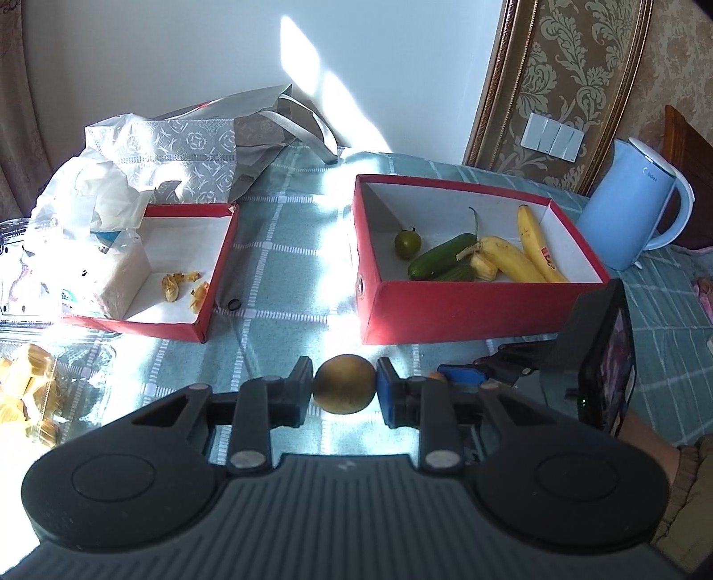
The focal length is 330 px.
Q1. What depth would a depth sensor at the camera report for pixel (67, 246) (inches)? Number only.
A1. 10.4

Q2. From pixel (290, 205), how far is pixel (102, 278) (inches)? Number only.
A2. 11.3

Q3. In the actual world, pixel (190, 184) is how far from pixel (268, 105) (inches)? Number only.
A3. 8.5

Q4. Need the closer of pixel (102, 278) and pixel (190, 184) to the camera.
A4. pixel (102, 278)

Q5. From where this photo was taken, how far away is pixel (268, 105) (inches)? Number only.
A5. 20.5

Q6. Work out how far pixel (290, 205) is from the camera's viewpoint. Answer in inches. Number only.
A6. 19.0

